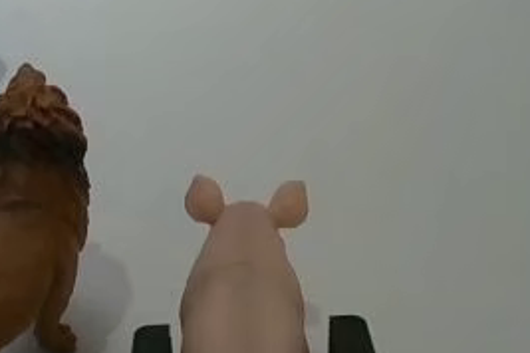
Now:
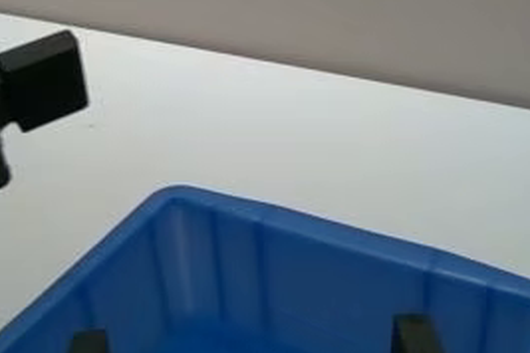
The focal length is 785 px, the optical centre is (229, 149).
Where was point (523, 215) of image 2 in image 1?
out of view
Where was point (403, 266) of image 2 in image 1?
out of view
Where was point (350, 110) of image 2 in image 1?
out of view
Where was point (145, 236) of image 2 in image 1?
out of view
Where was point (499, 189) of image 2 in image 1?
out of view
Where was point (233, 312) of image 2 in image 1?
out of view
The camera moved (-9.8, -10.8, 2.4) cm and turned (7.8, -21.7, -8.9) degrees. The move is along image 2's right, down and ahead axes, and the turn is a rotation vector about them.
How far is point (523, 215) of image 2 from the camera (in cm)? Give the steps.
In image 1: out of view, so can't triangulate
Depth ~ 43.4 cm
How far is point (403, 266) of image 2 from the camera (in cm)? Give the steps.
In image 1: out of view, so can't triangulate
Depth ~ 30.0 cm
